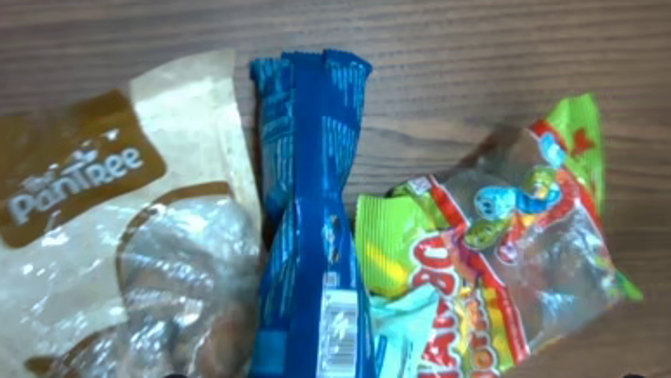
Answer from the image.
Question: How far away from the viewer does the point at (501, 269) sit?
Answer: approximately 28.0 centimeters

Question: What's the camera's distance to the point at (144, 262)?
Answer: approximately 25.0 centimeters

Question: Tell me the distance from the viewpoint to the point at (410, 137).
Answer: approximately 31.6 centimeters

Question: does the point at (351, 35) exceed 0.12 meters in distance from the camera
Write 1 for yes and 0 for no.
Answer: 1

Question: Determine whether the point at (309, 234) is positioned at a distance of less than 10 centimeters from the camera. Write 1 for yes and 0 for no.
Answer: 0

